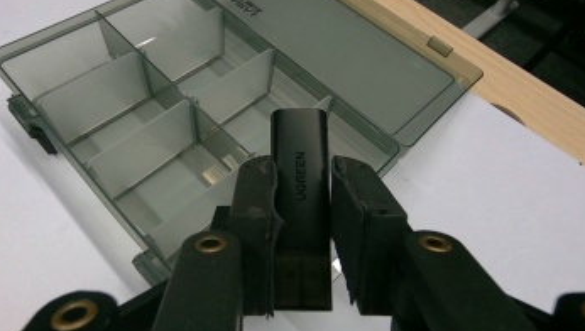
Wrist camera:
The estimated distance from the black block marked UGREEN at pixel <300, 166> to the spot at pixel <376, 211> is 2.6 centimeters.
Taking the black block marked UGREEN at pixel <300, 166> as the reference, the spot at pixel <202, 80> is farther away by 16.4 centimeters.
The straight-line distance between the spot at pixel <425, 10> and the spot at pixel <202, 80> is 25.0 centimeters.
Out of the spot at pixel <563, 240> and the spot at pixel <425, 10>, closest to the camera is the spot at pixel <563, 240>.
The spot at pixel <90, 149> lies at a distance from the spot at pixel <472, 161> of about 24.8 centimeters.
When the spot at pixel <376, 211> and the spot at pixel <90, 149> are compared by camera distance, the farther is the spot at pixel <90, 149>.
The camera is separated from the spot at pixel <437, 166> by 25.0 centimeters.
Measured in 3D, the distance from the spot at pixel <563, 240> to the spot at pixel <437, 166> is 8.7 centimeters.
